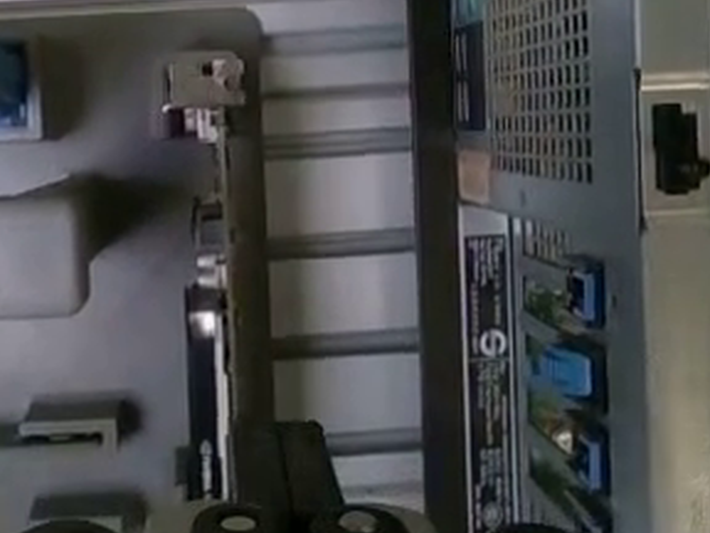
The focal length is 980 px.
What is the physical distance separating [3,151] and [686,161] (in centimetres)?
24.4

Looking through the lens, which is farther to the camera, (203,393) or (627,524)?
(203,393)

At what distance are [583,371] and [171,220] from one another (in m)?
0.175

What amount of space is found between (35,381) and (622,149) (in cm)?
24.0

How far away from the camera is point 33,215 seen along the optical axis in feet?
0.742

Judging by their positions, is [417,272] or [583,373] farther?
[417,272]

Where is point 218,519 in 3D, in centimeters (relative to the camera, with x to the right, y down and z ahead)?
(-1.7, 3.0, 12.0)

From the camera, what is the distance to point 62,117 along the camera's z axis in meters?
0.355

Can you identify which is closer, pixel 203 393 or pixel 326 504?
pixel 326 504

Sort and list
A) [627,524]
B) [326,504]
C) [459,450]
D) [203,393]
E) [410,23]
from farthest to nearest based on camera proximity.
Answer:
[459,450] → [410,23] → [203,393] → [627,524] → [326,504]

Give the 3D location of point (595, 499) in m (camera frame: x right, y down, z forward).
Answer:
(0.058, 0.057, 0.261)

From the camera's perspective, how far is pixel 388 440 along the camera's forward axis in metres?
0.400

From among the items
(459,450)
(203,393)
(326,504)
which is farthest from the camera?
(459,450)

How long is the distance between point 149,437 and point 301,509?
260mm

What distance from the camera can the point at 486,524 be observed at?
1.281 feet

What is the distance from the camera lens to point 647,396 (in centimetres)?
23.0

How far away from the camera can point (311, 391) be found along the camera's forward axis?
0.393m

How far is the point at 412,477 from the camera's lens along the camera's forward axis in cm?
40.4

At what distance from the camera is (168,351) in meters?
0.376

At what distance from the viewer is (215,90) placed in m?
0.248

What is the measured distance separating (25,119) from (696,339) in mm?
221

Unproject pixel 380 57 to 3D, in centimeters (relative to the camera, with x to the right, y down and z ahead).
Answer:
(1.0, -8.1, 37.9)

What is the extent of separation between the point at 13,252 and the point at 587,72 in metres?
0.146
